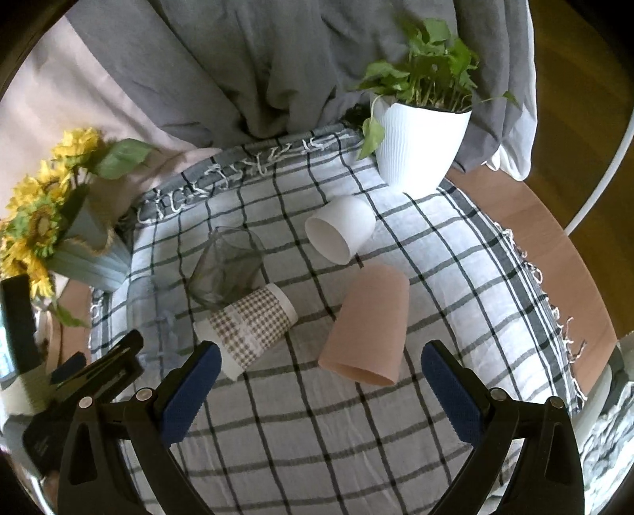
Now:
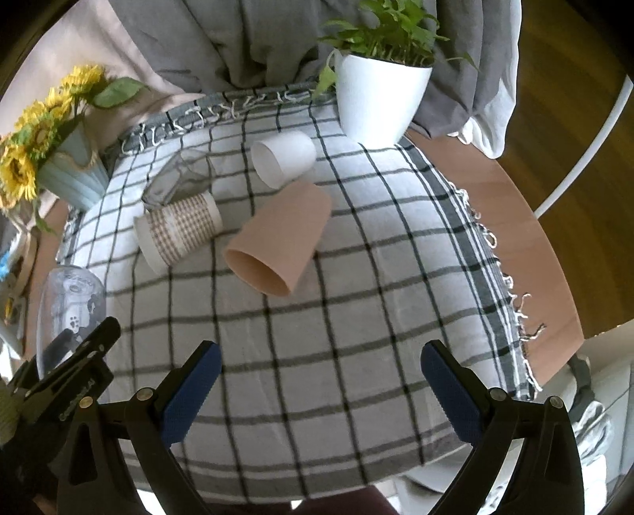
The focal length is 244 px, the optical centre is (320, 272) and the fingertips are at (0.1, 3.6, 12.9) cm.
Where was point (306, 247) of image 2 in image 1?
[400, 338]
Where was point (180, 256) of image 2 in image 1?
[257, 357]
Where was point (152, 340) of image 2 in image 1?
[240, 441]
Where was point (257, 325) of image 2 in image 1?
[356, 412]
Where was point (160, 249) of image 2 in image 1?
[233, 354]
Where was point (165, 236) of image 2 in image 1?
[237, 341]
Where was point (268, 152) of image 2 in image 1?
[331, 229]
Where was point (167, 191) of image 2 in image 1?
[213, 275]
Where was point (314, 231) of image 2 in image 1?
[402, 319]
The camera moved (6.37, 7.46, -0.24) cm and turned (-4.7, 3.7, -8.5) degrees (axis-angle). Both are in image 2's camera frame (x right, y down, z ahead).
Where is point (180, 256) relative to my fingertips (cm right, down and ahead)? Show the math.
In image 1: (257, 357)
Lens distortion: too large to triangulate
Estimated depth ≈ 23.6 cm
Right of the camera ≈ -15.3 cm
Down from the camera ≈ -1.7 cm
From the fingertips = (right, down, depth) - fingertips = (-15.3, -1.7, 23.6) - (0.1, 3.6, 12.9) = (-15.4, -5.3, 10.7) cm
Between the fingers? no
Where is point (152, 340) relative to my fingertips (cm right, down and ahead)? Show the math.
In image 1: (240, 441)
Lens distortion: too large to triangulate
Estimated depth ≈ 22.0 cm
Right of the camera ≈ -19.0 cm
Down from the camera ≈ 7.8 cm
From the fingertips = (right, down, depth) - fingertips = (-19.0, 7.8, 22.0) - (0.1, 3.6, 12.9) = (-19.1, 4.2, 9.1) cm
Between the fingers? no
